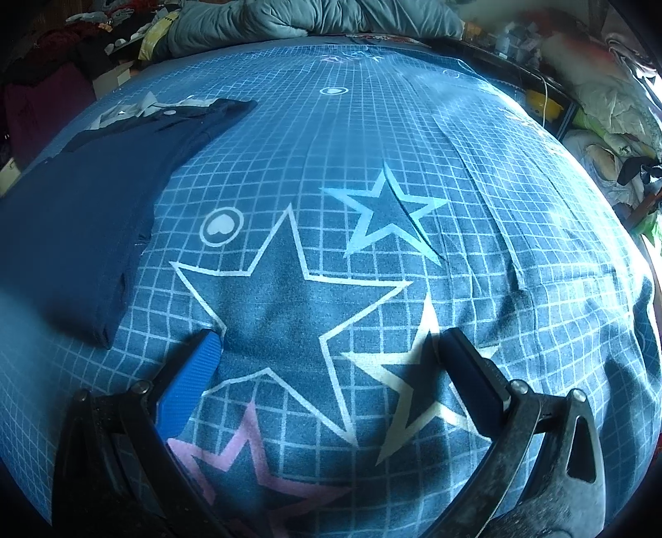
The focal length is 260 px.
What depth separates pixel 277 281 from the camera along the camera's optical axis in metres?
0.121

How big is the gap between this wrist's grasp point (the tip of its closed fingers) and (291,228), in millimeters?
60

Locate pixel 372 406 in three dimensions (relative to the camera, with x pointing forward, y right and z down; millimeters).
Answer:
(90, 19, 59)

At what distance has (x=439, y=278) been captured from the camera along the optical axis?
12.2cm

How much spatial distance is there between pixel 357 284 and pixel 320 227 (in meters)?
0.040

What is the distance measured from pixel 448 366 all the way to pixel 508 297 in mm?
59

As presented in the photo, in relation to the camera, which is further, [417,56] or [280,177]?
[417,56]

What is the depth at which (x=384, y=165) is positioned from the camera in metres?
0.171

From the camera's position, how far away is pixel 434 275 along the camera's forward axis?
4.83 inches

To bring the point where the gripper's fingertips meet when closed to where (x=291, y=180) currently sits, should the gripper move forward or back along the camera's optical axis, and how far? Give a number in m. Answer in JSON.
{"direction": "forward", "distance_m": 0.033}

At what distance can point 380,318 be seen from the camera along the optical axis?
0.111 metres

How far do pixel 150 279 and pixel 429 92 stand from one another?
403 mm

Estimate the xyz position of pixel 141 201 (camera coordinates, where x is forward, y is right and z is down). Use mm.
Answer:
(136, -127, -41)

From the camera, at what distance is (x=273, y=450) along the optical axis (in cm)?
7.8

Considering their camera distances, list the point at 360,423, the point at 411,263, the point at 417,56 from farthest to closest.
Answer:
1. the point at 417,56
2. the point at 411,263
3. the point at 360,423

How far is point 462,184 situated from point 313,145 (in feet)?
0.393

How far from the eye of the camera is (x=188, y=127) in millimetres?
180

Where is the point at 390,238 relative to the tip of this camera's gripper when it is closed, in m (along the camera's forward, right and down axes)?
(0.005, 0.033, -0.049)

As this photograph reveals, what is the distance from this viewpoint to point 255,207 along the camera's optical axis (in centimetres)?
15.0

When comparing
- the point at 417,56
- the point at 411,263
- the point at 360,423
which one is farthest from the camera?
the point at 417,56

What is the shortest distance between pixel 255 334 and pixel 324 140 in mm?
160

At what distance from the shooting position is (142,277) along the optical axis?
4.87 inches

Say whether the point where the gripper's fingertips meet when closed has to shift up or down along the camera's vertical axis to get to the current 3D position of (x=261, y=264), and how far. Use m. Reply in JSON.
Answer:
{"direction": "up", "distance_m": 0.035}

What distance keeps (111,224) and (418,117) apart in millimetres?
296

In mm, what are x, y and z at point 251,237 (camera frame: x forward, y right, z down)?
(137, -42, -14)

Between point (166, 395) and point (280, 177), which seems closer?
point (166, 395)

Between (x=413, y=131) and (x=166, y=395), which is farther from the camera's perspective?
(x=413, y=131)
